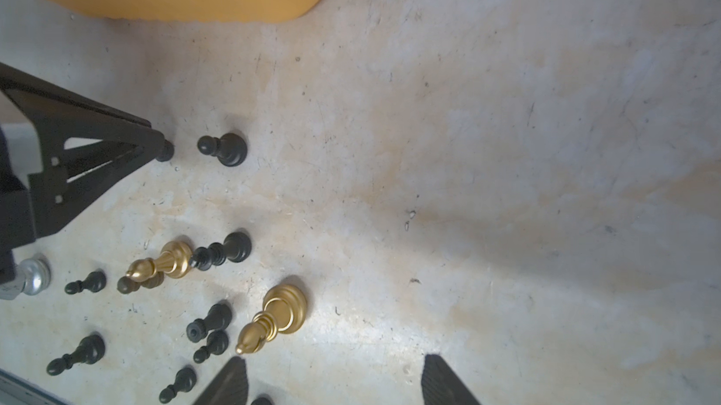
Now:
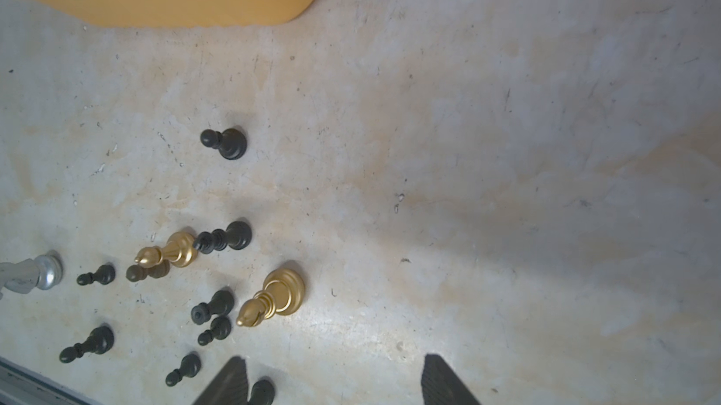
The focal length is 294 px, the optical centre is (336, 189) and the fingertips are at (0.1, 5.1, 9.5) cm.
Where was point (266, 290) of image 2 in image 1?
[266, 310]
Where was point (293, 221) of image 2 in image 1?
[296, 235]
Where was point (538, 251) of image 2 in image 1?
[557, 277]
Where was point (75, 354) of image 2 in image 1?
[64, 366]
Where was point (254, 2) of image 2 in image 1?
out of view
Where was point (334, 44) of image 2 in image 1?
[343, 46]
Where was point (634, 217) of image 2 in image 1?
[662, 246]
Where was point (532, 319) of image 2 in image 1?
[548, 348]
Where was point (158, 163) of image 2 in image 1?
[151, 167]
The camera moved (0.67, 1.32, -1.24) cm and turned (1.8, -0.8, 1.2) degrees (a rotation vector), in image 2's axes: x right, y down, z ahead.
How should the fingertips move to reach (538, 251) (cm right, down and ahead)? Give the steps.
Match in image 1: (557, 277)
Lens distortion: small
Corrected for the turn = (557, 277) rotated by (-1.8, 0.8, -1.2) degrees = (568, 283)
Shift in y = 283 - 251 = 32 px
Pixels from centre = 283 - 189 = 94 px
Depth = (focal length * move down - pixels from centre * move ahead) / shift = (294 * 1.32 - 94 * (-1.24)) / 32 = (388.08 - (-116.56)) / 32 = 504.64 / 32 = 15.8 cm
Right of the camera: about 10.9 cm
Down from the camera: about 3.1 cm
From the fingertips = (right, down, depth) - fingertips = (10.9, 3.1, 15.8) - (0.1, 5.1, 9.5) = (10.8, -2.0, 6.3) cm
Between the fingers? no
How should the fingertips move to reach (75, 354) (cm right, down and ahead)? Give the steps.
Match in image 1: (64, 366)
Lens distortion: small
Corrected for the turn = (64, 366) rotated by (-1.8, 0.8, -1.2) degrees = (70, 382)
Shift in y = 382 - 354 = 28 px
Pixels from centre = 382 - 189 = 193 px
Depth = (focal length * move down - pixels from centre * move ahead) / shift = (294 * 1.32 - 193 * (-1.24)) / 28 = (388.08 - (-239.32)) / 28 = 627.4 / 28 = 22.4 cm
Right of the camera: about -19.9 cm
Down from the camera: about 11.7 cm
From the fingertips = (right, down, depth) - fingertips = (-19.9, 11.7, 22.4) - (0.1, 5.1, 9.5) = (-20.0, 6.6, 12.9) cm
Between the fingers? no
